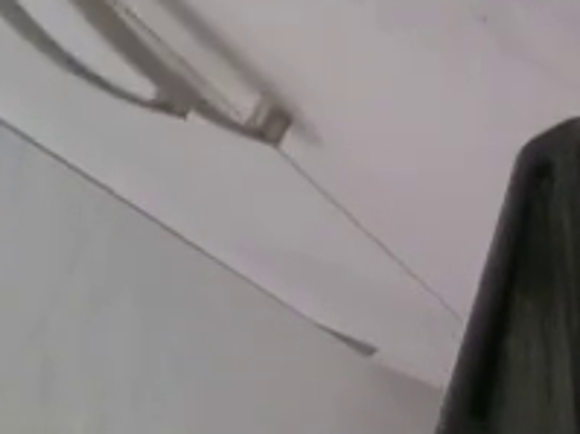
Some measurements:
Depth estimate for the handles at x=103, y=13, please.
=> 276 mm
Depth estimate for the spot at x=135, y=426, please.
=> 1201 mm
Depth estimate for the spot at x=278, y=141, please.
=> 342 mm
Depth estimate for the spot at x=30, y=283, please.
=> 1352 mm
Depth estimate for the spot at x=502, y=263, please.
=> 97 mm
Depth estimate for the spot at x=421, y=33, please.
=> 219 mm
